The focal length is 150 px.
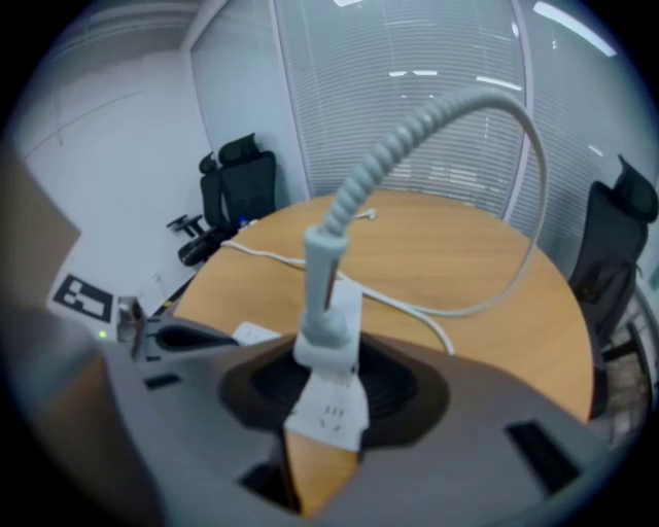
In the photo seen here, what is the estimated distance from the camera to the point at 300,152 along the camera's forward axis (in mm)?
772

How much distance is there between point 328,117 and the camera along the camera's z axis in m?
0.597

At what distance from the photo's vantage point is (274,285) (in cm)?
27.9

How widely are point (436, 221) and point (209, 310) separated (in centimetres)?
59.8

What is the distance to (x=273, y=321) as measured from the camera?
0.217 m

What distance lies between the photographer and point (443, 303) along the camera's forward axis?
20.4cm

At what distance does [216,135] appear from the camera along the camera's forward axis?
0.933m

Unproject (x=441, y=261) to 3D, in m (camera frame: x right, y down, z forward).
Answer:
(0.213, 0.004, 0.272)

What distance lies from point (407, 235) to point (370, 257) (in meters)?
0.131

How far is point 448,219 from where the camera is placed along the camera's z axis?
40.4 centimetres

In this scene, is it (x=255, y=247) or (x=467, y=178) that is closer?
(x=255, y=247)

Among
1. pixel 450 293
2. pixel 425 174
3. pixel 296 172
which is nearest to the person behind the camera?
pixel 450 293

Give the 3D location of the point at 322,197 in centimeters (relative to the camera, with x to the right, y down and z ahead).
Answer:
(-5.2, -29.7, 70.0)

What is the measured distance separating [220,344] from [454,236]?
504 mm

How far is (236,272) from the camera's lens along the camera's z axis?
0.327 meters

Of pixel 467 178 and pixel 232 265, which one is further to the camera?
pixel 467 178

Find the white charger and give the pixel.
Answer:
(332,386)

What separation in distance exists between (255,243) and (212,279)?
0.513ft
